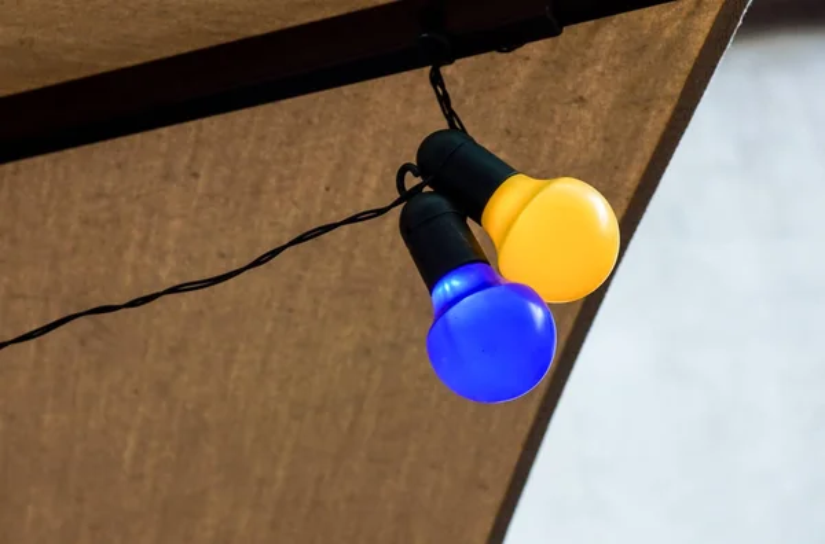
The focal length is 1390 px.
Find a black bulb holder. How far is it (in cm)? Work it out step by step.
Location: (462, 171)
Edge pixels: (424, 140), (491, 194)
Apparent size = √((491 − 424)² + (194 − 140)²) = 86 px
Real size ≈ 3.6 cm
Distance = focal length × real size ÷ apparent size = 1390 × 3.6 ÷ 86 = 58.2 cm
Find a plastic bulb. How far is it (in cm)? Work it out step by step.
Location: (475, 308)
Edge pixels: (417, 195), (519, 396)
Apparent size = √((519 − 417)² + (396 − 195)²) = 225 px
Real size ≈ 8.5 cm
Distance = focal length × real size ÷ apparent size = 1390 × 8.5 ÷ 225 = 52.5 cm
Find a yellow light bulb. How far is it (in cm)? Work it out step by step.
Location: (527, 217)
Edge pixels: (422, 142), (608, 275)
Apparent size = √((608 − 422)² + (275 − 142)²) = 229 px
Real size ≈ 8.6 cm
Distance = focal length × real size ÷ apparent size = 1390 × 8.6 ÷ 229 = 52.2 cm
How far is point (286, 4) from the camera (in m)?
0.671
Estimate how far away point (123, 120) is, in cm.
68.2
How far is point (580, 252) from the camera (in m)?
0.521
